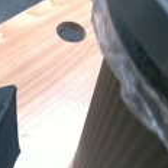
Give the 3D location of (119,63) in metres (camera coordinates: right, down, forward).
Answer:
(0.018, -0.010, 0.159)

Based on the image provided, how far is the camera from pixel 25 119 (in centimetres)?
40.8

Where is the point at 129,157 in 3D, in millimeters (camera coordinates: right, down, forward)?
(30, 49, 211)

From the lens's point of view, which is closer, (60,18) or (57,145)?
(57,145)

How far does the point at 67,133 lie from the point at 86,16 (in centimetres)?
23.8

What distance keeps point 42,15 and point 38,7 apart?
0.020 metres

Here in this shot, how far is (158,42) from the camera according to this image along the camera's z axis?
0.129 metres

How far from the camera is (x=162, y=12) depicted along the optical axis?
0.412 ft

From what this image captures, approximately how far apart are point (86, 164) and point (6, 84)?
190 millimetres

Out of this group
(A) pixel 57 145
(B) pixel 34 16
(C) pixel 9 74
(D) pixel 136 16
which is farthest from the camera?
(B) pixel 34 16

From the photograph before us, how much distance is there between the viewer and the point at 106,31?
0.170m

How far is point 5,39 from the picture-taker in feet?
1.594

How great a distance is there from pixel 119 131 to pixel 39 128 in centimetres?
21.0

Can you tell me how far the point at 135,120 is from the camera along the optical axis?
0.190 m

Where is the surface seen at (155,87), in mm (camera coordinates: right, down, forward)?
(31, 2, 139)

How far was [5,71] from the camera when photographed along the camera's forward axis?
448mm

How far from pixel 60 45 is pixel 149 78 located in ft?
1.223

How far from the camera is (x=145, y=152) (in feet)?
0.637

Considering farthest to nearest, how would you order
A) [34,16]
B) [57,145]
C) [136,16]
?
[34,16] > [57,145] > [136,16]

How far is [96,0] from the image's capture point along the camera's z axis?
0.187m

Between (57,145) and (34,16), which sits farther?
(34,16)

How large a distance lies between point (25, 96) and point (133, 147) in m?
0.256
